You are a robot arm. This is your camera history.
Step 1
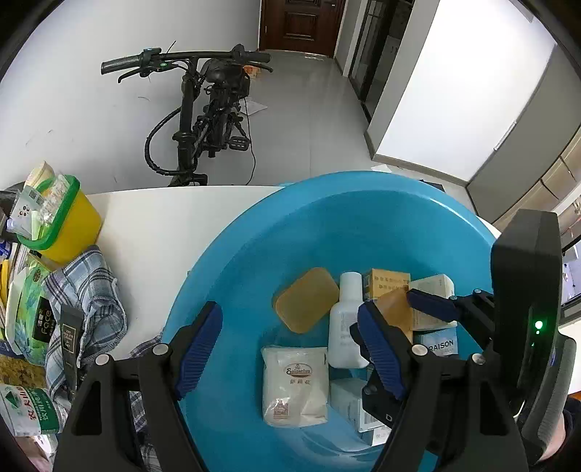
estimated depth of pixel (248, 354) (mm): 164
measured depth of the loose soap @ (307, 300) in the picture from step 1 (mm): 199
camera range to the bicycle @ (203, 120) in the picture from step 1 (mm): 756
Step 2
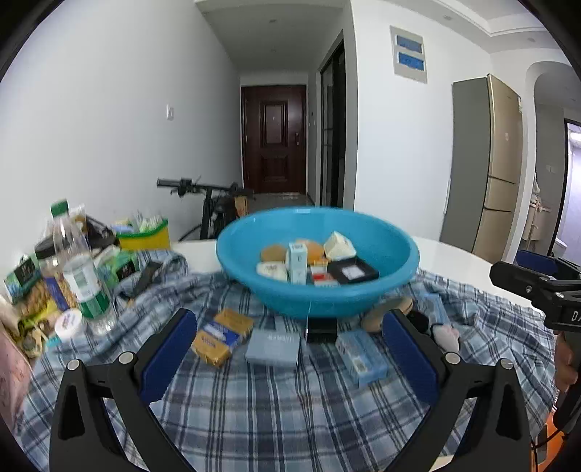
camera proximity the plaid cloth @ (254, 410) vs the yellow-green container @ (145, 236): plaid cloth
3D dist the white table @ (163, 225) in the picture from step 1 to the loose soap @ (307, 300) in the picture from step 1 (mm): 195
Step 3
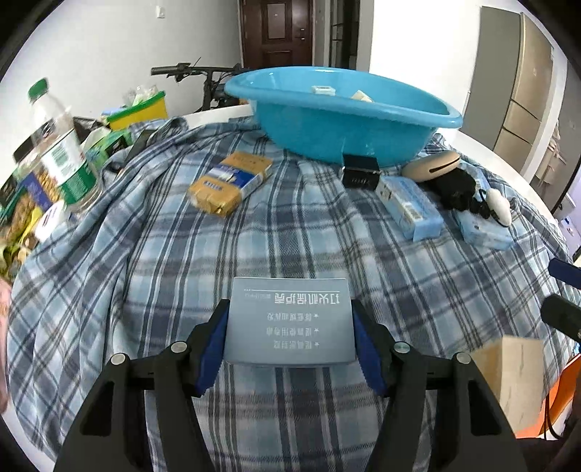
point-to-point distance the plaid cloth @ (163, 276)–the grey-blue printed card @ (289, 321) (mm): 124
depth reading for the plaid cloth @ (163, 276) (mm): 166
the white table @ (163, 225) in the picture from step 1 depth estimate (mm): 247
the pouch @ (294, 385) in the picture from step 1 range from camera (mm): 161
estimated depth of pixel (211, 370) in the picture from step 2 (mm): 236
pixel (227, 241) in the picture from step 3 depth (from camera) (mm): 187
